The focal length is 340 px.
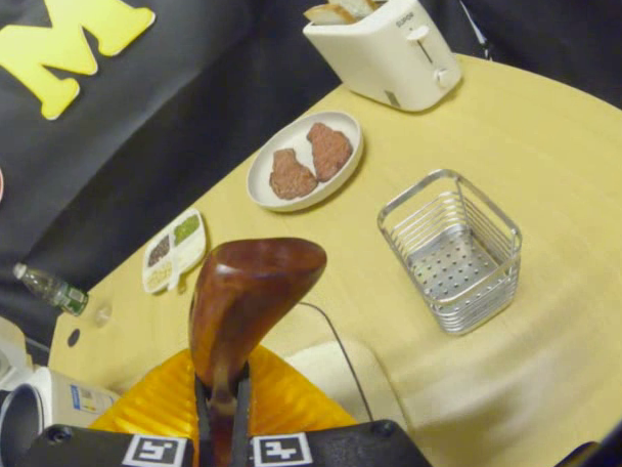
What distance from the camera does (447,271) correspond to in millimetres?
283

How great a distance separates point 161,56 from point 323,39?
371 millimetres

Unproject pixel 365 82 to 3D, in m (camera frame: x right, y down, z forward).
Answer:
(0.097, -0.248, 0.444)

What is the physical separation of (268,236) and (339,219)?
4.30 inches

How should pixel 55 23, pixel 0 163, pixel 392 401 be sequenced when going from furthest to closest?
1. pixel 0 163
2. pixel 55 23
3. pixel 392 401

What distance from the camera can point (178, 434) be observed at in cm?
7.1

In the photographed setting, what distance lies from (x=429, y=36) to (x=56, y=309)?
1147 mm

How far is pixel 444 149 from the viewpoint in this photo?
14.72 inches

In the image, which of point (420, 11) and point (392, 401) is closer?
point (392, 401)

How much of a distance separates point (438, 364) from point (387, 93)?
14.95 inches

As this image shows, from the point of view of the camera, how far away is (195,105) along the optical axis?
630mm

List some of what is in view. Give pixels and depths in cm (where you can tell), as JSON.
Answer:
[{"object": "divided dish", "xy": [173, 249], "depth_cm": 54.8}, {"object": "brown wooden spoon", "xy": [252, 297], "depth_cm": 8.0}, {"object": "toaster", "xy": [385, 51], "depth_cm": 33.6}, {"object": "wire chopstick holder", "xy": [452, 251]}, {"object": "bottle", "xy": [52, 290], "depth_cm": 46.4}, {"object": "cooker", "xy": [6, 374], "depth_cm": 25.1}]

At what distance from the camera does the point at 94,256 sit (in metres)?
0.721

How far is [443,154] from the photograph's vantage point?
37.1 centimetres

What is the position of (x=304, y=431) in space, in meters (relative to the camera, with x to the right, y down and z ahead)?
(0.003, 0.065, 0.080)

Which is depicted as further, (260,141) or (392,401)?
(260,141)

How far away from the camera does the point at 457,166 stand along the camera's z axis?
0.349 metres

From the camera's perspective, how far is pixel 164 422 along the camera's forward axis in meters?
0.076
